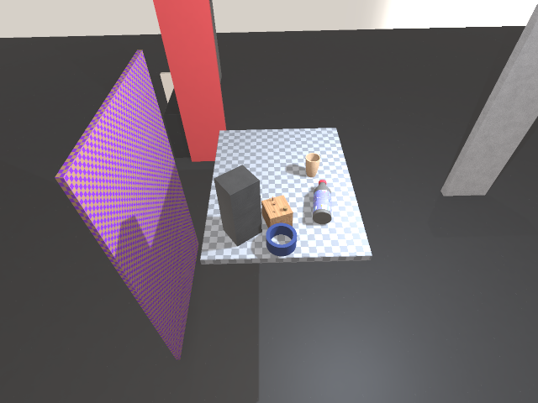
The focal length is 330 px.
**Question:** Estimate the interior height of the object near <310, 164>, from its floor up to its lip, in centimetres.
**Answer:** 8.6 centimeters

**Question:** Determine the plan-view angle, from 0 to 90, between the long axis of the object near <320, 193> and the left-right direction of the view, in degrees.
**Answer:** 83 deg

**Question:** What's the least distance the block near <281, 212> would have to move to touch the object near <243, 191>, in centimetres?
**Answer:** 2.5 centimeters

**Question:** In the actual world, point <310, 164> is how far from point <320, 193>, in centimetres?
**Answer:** 14.8 centimeters

